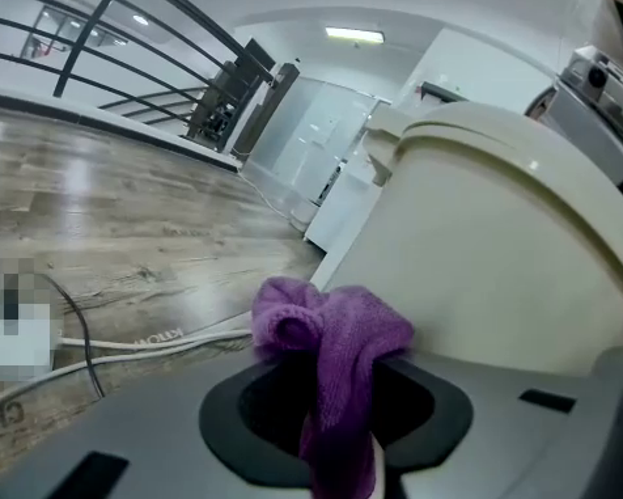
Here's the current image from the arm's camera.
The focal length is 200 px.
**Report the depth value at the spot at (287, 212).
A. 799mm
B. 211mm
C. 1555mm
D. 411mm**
C. 1555mm

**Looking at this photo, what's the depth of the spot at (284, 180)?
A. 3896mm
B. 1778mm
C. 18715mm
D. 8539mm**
A. 3896mm

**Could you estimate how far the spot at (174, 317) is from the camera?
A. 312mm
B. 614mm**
A. 312mm

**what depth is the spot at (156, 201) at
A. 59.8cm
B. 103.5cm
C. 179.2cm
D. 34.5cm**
A. 59.8cm

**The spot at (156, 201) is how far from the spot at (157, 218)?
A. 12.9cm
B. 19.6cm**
A. 12.9cm

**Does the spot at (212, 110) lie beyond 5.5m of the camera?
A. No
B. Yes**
A. No

